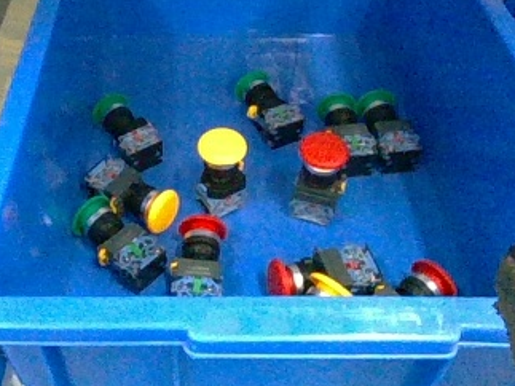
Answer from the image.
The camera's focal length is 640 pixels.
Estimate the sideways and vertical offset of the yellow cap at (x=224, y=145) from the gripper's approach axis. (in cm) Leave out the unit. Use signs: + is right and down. [3.3, 21.8]
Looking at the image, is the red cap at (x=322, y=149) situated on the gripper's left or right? right
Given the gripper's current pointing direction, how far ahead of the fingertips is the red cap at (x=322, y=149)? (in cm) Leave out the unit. 36.5
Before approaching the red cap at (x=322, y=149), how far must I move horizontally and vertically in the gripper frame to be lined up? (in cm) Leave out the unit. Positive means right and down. [11.4, 21.4]
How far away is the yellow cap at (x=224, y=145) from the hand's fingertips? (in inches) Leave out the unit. 17.1
